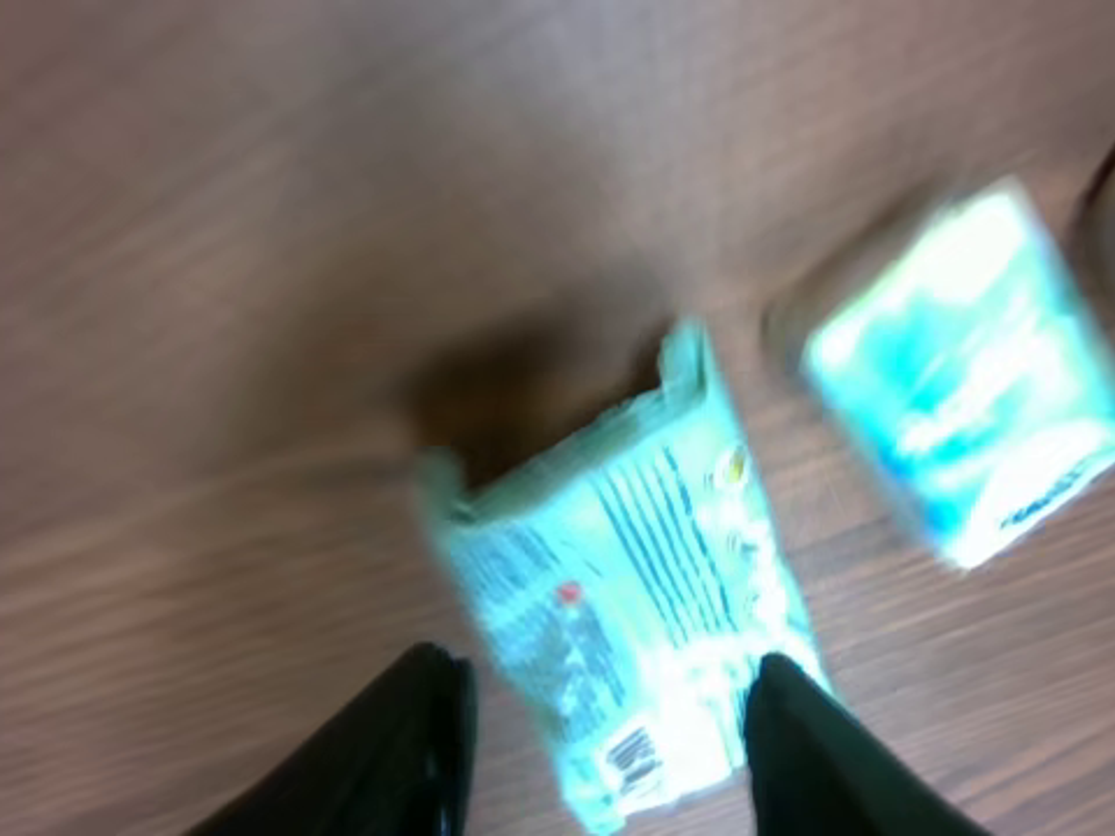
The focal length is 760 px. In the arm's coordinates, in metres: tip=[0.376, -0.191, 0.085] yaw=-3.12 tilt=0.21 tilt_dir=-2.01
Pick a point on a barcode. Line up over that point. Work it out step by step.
Barcode: at (632, 753)
Going straight down, the gripper lands at: (571, 511)
Offset right in the picture ~ 0.015 m
Offset up in the picture ~ -0.071 m
Picture right, in the arm's axes = (cos(yaw), sin(yaw)) = (cos(-3.12), sin(-3.12)) = (-1.000, -0.022)
Picture up, in the arm's axes = (-sin(yaw), cos(yaw)) = (0.022, -1.000)
Move = offset right * picture right + offset up * picture up = 0.015 * (-1.000, -0.022) + (-0.071) * (0.022, -1.000) = (-0.017, 0.071) m
New position = tip + move = (0.376, -0.191) + (-0.017, 0.071) = (0.359, -0.120) m
Length of the move = sqrt((-0.017)**2 + 0.071**2) = 0.073 m
Lined up before moving (within 0.02 m)? 0.073 >= 0.02, so no
